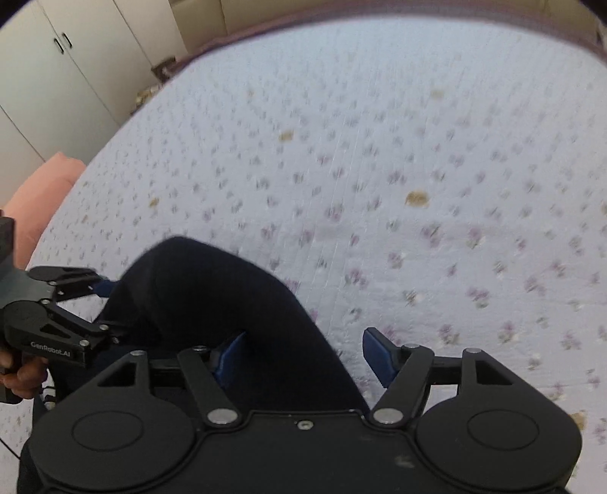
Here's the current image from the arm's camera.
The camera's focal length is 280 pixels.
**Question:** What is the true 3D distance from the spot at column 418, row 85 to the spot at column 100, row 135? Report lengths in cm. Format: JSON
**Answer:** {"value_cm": 162.5}

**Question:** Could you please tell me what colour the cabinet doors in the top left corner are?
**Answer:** The cabinet doors are white.

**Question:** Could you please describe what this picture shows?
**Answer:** A tilted view from a gripper camera shows a bed with a floral-patterned cover, a dark piece of fabric lying on it, another hand-held gripper at the left, and black gripper jaws in the foreground.

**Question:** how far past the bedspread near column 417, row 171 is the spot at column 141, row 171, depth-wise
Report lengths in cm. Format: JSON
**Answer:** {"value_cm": 17.9}

